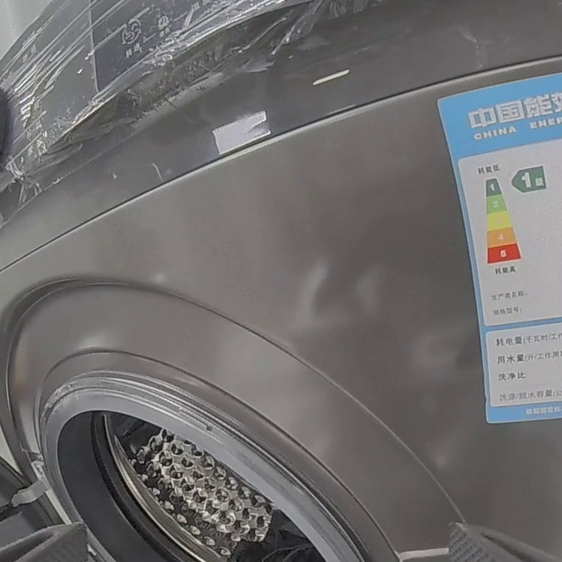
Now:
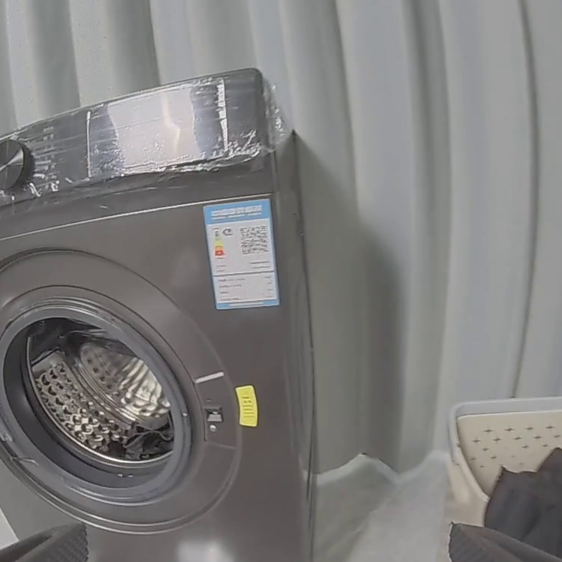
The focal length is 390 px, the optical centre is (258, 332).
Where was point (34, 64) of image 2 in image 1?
hidden
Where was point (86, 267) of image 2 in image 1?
[140, 315]
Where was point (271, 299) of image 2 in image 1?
out of view
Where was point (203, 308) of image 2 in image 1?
[442, 420]
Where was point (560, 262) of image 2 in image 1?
out of view
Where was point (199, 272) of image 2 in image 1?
[436, 319]
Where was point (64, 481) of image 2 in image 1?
out of view
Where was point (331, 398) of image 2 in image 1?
hidden
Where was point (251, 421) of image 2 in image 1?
out of view
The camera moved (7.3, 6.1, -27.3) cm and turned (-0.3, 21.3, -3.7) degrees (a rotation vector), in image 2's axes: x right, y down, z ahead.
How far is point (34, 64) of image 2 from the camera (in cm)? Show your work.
In image 1: hidden, so can't triangulate
Estimated depth: about 73.6 cm
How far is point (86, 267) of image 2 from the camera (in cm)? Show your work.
In image 1: (140, 315)
Lens distortion: too large to triangulate
Estimated depth: about 43.8 cm
